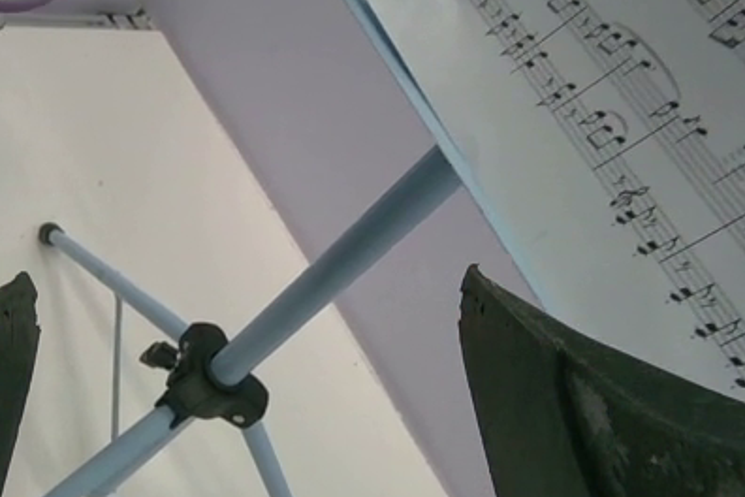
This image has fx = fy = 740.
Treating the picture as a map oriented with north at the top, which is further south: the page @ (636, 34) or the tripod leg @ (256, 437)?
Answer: the tripod leg
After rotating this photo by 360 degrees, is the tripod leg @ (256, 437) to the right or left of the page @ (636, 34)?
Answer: left
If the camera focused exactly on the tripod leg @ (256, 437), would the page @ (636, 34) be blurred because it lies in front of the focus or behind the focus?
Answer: in front of the focus
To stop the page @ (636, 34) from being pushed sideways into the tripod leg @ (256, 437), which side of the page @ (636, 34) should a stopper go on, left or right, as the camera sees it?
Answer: left
